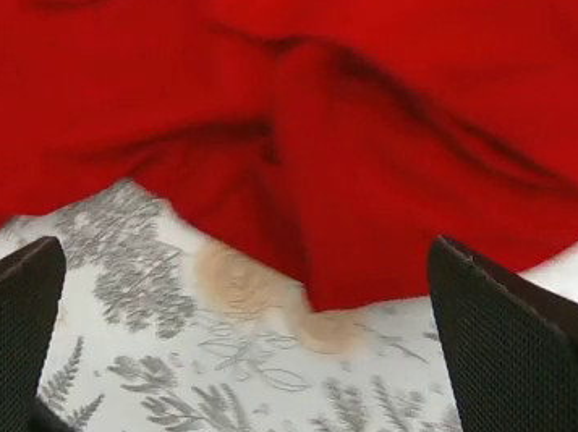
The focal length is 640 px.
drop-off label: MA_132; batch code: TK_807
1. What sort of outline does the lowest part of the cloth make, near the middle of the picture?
It comes down to a blunt, pointed corner.
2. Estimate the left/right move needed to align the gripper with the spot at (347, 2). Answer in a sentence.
Centering the tool tip on the spot at (347, 2) calls for a sideways translation of 35 mm to the right.
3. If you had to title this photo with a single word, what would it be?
Folds
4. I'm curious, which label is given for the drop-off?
The drop-off label is MA_132.
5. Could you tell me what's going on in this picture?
A rumpled piece of bright red fabric is spread across the top of the view, lying on a white surface printed with grey leaves and beige round shapes. Two dark, textured gripper fingers reach in from the lower left and right corners.
